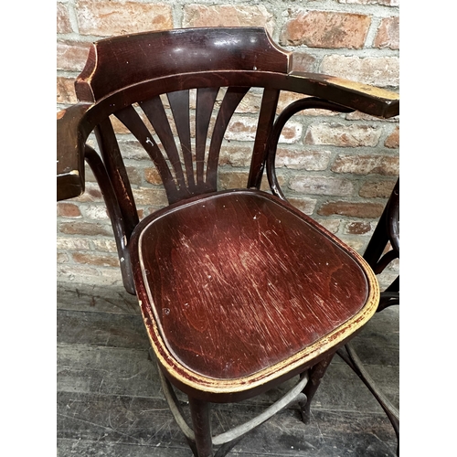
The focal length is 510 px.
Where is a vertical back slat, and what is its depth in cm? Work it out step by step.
Position in the image: (117, 174)
Edges: (102, 121), (129, 238)
Span in pixels = sqrt((129 - 102)^2 + (238 - 121)^2) = 120 px
Actual span: about 23.9 cm
Depth = focal length * actual span / span in pixels = 510 * 23.9 / 120 = 101.6 cm
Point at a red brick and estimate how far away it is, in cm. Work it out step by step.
Position in the image: (228, 15)
Edges: (184, 15), (272, 17)
Span in pixels = sqrt((272 - 184)^2 + (17 - 15)^2) = 88 px
Actual span: about 19.8 cm
Depth = focal length * actual span / span in pixels = 510 * 19.8 / 88 = 114.8 cm
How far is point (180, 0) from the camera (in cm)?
112.4
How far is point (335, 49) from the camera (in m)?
1.180
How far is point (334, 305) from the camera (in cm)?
93.1
